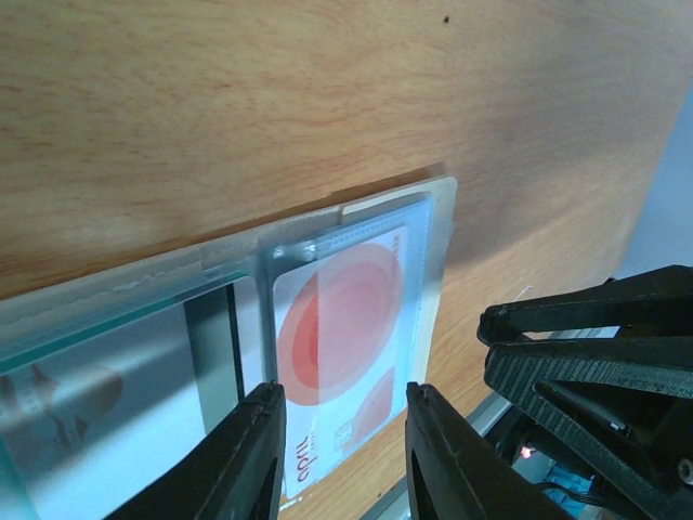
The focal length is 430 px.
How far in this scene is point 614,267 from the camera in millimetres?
536

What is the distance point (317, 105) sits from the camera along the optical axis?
4.20 inches

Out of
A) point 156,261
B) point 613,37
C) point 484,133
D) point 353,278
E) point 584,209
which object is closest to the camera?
point 156,261

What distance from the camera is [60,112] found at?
0.227 ft

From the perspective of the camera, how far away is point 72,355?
0.08 meters

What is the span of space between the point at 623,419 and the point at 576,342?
0.144 feet

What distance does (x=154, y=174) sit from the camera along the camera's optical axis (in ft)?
0.27

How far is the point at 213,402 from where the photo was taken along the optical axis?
105mm

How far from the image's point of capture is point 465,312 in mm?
224

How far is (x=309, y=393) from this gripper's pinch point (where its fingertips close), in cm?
3.7

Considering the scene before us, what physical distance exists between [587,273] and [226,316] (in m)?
0.42

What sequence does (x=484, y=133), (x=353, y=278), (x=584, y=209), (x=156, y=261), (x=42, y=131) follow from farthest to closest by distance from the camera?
(x=584, y=209) > (x=484, y=133) > (x=353, y=278) > (x=156, y=261) > (x=42, y=131)

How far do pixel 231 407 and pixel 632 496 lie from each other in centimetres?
12.9

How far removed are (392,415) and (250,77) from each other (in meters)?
0.14

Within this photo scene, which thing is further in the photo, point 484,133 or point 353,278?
point 484,133

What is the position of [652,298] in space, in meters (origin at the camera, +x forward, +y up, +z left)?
(0.143, -0.014, -0.106)

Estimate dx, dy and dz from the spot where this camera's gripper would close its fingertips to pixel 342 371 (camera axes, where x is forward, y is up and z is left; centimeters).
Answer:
(4.3, -0.3, 0.1)

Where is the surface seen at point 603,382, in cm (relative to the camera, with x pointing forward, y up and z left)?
(12.5, -3.8, -7.8)

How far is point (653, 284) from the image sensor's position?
149 mm

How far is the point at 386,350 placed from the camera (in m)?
0.16

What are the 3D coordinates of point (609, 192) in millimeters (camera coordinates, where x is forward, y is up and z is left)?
(367, 56, -233)

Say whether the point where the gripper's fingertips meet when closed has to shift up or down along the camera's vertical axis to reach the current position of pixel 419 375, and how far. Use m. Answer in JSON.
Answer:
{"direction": "down", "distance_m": 0.020}

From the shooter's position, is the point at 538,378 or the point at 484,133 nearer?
the point at 538,378

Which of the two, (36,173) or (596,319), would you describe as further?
(596,319)

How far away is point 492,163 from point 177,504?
176 mm

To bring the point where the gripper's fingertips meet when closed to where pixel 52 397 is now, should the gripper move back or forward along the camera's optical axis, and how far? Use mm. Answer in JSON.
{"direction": "back", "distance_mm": 18}
